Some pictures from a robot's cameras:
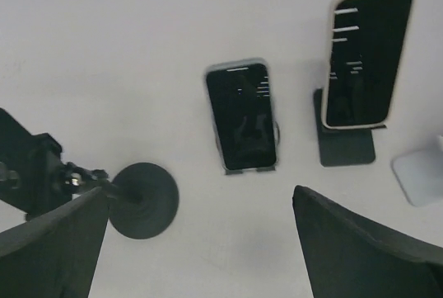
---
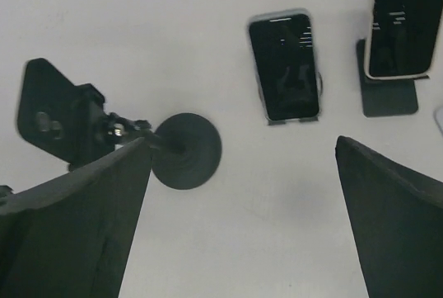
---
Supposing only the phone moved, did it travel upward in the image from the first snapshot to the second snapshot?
Yes
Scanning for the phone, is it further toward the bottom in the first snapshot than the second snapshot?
Yes
